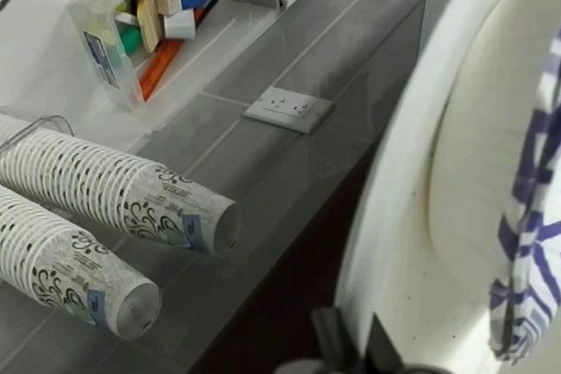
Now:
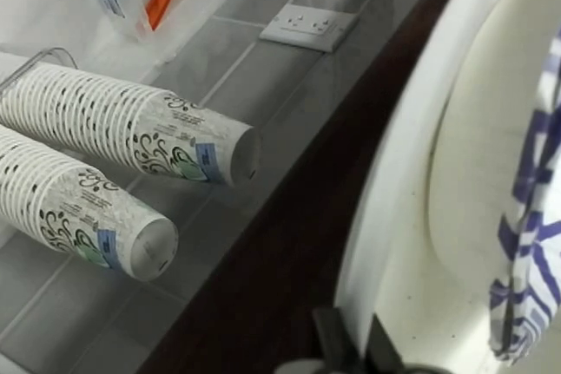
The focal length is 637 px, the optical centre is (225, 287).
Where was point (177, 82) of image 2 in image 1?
[164, 148]
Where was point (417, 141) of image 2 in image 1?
moved
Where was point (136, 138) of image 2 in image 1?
[127, 205]
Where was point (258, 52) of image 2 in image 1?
[241, 129]
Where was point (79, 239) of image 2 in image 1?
[69, 297]
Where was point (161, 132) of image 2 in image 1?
[151, 201]
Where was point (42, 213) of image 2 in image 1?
[35, 270]
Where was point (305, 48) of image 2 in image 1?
[284, 128]
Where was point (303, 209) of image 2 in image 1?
[284, 300]
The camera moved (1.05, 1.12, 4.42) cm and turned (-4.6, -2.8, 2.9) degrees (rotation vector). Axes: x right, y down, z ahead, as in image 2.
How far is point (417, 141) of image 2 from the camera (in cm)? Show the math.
In image 1: it moved, so can't triangulate
Estimated depth ≈ 14.5 cm
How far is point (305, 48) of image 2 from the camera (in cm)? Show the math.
In image 1: (284, 128)
Lens distortion: small
Without the rotation = (284, 128) rotated by (4.6, 2.8, -2.9) degrees = (308, 68)
Parallax in y = 68 - 48 = 20 px
Pixels from centre = 68 - 287 = -219 px
Depth = (focal length * move down - pixels from centre * move ahead) / parallax = (637 * 1.12 - (-219) * 4.42) / 20 = (713.44 - (-967.98)) / 20 = 1681.42 / 20 = 84.1 cm
